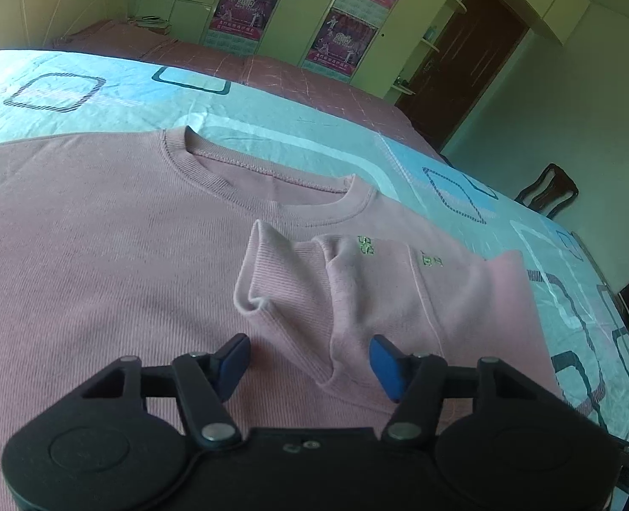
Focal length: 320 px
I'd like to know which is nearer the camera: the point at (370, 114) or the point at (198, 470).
It looks like the point at (198, 470) is nearer.
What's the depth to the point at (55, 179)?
Looks like 15.3cm.
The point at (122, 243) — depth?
That's 15.0cm.
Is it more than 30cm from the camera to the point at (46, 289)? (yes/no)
no
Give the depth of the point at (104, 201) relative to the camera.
Approximately 16.1cm.
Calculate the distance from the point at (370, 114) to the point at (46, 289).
Around 149.9cm.
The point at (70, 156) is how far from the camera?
Estimated at 17.4cm.
